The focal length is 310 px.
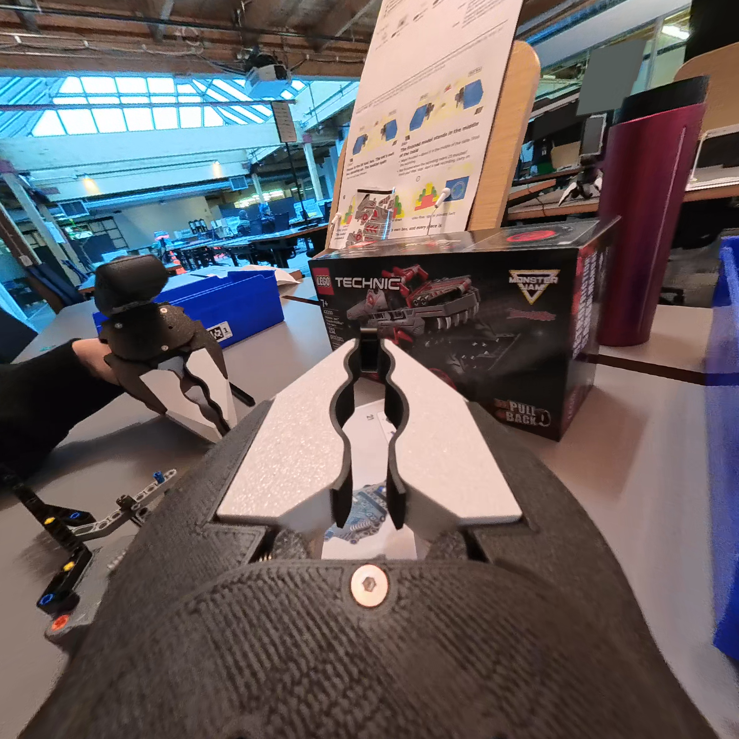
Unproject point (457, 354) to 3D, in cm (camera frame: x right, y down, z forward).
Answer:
(7.3, -1.2, 25.8)

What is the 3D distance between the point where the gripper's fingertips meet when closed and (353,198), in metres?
0.433

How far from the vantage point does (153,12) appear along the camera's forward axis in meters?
3.655

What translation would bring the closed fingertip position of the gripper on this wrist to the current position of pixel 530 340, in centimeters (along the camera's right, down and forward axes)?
(10.9, -0.5, 5.7)

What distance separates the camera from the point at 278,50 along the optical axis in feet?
15.310

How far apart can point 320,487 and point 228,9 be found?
20.983 feet

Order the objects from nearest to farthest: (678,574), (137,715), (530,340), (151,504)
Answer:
1. (137,715)
2. (678,574)
3. (530,340)
4. (151,504)

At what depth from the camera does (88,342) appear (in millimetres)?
322

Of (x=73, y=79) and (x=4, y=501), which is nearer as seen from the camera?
(x=4, y=501)

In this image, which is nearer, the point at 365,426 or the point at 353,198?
the point at 365,426

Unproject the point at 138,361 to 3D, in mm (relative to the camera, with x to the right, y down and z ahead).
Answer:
(-215, -7, 289)

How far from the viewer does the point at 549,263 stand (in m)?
0.181

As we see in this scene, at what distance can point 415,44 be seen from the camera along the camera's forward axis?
0.408 metres

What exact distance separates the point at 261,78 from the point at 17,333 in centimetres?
490.6

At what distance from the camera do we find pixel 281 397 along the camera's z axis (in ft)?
0.313

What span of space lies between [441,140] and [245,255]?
4688mm

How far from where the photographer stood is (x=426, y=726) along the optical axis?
0.037 metres

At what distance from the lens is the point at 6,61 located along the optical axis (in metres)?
3.371

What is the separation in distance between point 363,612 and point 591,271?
0.731 feet

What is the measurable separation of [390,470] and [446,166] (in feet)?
1.288

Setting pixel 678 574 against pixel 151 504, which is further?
pixel 151 504

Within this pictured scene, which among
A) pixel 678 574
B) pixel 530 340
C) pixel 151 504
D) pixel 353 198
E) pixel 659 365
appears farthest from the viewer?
pixel 353 198

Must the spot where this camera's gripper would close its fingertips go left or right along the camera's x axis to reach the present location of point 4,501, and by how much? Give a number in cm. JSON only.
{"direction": "left", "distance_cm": 35.5}

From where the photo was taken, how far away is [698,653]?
0.125 metres

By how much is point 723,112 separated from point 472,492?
1618 millimetres

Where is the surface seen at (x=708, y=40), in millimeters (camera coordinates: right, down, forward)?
(982, -953, 899)

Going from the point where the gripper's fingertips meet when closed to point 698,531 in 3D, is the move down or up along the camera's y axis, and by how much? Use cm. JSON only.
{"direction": "down", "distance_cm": 10.0}
